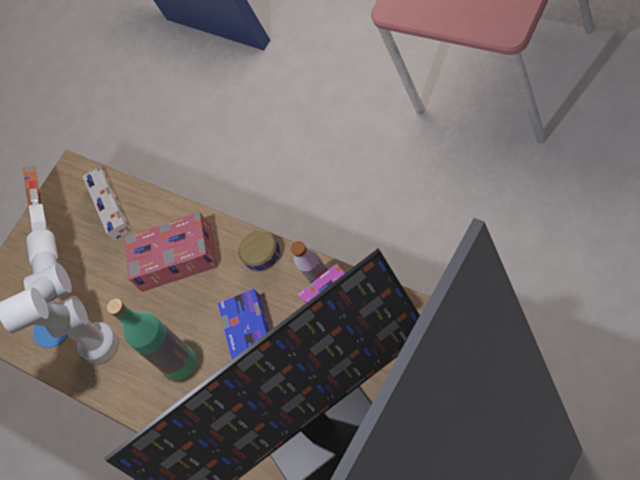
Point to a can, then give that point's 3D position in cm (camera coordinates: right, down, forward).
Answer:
[259,250], at (-12.8, 2.2, 255.1)

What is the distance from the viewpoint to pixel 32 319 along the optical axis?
7.403 feet

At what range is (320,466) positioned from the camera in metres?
2.31

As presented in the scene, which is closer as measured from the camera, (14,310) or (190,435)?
(190,435)

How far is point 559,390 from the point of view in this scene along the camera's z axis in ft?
9.96

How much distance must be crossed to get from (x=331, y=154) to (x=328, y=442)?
1405 millimetres

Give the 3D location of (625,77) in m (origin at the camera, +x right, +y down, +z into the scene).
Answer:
(0.856, -0.455, 3.382)

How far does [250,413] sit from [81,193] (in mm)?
935

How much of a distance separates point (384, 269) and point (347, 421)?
445 mm

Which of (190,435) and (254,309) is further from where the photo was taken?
(254,309)

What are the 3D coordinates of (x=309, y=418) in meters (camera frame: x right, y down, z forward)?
(-0.019, 0.331, 2.236)

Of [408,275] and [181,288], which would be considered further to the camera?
[408,275]

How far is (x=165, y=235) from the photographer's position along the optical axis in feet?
8.55

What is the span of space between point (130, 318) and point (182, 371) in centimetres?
22.9

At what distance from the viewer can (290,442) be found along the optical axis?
2.36 meters

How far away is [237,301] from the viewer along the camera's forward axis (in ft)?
8.23

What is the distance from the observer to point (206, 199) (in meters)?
3.65

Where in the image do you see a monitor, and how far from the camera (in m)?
(284, 389), 2.112 m

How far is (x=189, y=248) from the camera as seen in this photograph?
2.57m
